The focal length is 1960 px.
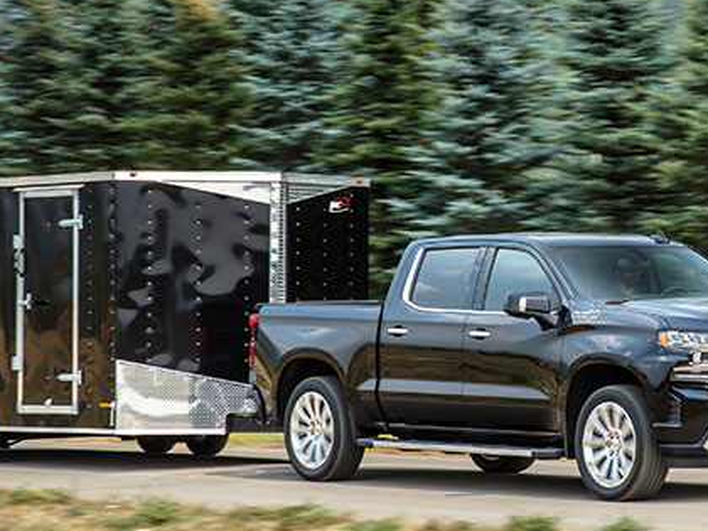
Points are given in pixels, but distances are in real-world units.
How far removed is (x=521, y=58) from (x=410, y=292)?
10.4 meters

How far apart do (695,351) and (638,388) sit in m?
0.55

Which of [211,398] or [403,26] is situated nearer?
[211,398]

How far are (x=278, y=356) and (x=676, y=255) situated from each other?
12.3ft

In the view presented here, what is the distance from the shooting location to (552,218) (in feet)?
85.2

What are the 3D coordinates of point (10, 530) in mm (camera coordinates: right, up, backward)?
(-2300, -1773, -13186)

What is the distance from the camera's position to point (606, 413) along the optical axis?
569 inches

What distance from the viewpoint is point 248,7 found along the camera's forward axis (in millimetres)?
30406

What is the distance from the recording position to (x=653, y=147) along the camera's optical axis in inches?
982

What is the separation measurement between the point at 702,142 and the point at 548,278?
30.4ft

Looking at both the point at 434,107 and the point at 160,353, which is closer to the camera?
the point at 160,353

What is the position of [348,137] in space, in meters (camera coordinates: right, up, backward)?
(-0.09, 1.86, -28.43)

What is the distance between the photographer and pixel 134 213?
18.5m

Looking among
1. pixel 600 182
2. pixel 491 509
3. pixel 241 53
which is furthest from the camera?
pixel 241 53

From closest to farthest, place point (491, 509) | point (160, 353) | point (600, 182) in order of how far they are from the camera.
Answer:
1. point (491, 509)
2. point (160, 353)
3. point (600, 182)

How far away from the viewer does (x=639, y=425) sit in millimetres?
14154

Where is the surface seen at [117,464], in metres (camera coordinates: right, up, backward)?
(-2.42, -2.03, -20.10)

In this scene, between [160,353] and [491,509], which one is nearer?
[491,509]

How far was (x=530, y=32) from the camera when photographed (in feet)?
87.0

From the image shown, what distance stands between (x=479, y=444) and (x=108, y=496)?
2.97m

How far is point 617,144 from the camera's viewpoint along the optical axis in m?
25.4

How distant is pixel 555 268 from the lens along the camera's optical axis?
15.4 metres

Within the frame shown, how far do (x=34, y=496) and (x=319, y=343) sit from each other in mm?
3166
